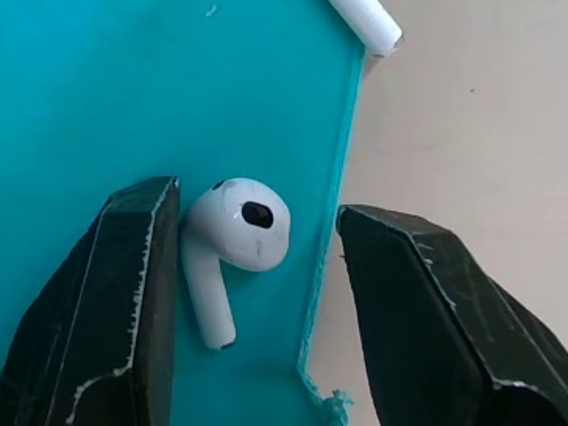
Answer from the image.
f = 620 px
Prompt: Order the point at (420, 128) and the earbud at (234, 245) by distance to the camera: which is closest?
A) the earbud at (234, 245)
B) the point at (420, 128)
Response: A) the earbud at (234, 245)

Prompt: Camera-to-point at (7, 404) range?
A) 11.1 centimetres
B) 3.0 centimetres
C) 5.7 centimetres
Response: C) 5.7 centimetres

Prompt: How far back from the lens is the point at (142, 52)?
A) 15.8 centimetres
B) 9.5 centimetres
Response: B) 9.5 centimetres

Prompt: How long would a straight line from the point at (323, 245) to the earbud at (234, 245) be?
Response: 2.0 centimetres

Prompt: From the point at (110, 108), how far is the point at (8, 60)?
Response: 1.8 centimetres

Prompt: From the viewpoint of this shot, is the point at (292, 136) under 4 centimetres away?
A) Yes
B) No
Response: B) No

